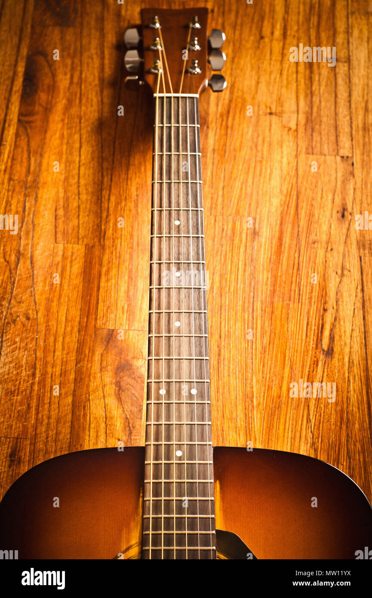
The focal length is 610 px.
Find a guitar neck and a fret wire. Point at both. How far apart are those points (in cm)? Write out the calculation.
Guitar neck: pixel (179, 346), depth ~ 51.6 cm
Fret wire: pixel (180, 547), depth ~ 47.3 cm
Offset in the image plane ~ 15.2 cm
Depth offset = 51.6 - 47.3 = 4.3 cm
Total distance = sqrt(offset in the image plane**2 + depth offset**2) = sqrt(15.2**2 + 4.3**2) = 15.8 cm
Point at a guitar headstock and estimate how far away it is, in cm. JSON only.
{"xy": [174, 52], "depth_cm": 59.2}
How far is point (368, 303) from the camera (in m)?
0.631
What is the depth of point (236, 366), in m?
0.605
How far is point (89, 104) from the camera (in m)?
0.655
